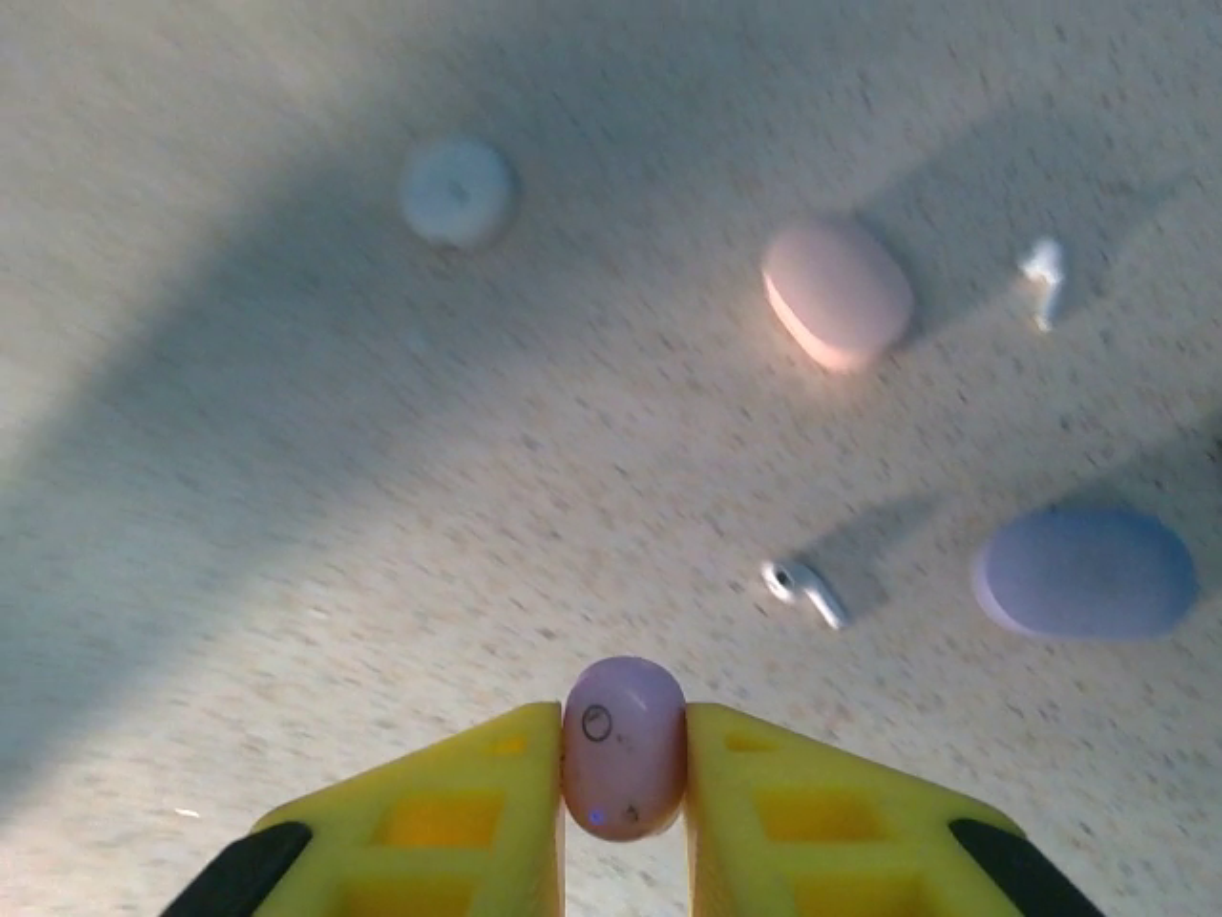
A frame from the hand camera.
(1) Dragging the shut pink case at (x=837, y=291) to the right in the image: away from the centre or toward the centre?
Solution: Away from the centre.
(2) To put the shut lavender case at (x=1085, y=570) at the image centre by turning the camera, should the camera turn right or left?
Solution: Right.
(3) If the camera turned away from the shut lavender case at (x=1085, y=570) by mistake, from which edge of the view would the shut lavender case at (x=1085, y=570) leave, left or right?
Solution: Right.
